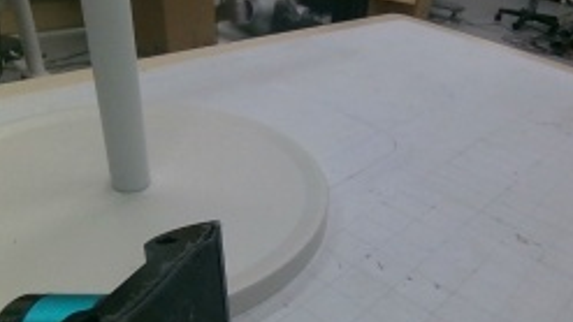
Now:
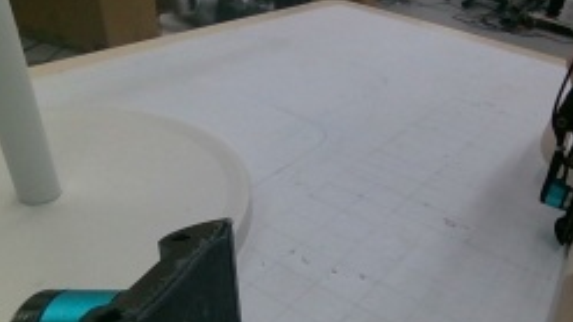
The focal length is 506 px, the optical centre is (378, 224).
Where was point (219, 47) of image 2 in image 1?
[290, 54]
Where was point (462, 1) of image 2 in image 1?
[513, 22]
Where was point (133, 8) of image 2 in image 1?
[194, 14]
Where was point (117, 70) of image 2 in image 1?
[195, 71]
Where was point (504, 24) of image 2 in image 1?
[555, 47]
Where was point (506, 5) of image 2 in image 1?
[557, 29]
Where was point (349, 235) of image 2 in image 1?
[422, 244]
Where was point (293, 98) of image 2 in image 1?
[362, 107]
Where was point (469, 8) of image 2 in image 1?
[519, 30]
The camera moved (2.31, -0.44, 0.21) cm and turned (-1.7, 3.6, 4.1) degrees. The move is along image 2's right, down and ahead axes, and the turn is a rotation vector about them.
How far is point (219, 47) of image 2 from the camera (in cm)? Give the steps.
Same point in image 1: (290, 54)
Lens distortion: small
Without the rotation = (290, 54) rotated by (1.7, -3.6, -4.1) degrees = (243, 43)
Parallax in x = 243 − 219 = 24 px
Pixels from centre = 243 − 378 = -135 px
Depth = (focal length × move right − pixels from centre × move ahead) ÷ parallax = (506 × 2.31 − (-135) × 0.21) ÷ 24 = (1168.86 − (-28.35)) ÷ 24 = 1197.21 ÷ 24 = 49.9 cm
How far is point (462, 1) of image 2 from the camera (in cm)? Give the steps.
Same point in image 1: (513, 22)
Lens distortion: small
Without the rotation = (513, 22) rotated by (1.7, -3.6, -4.1) degrees = (466, -1)
Parallax in x = 466 − 462 = 4 px, too small to triangulate
Depth by eye ≈ 370.2 cm
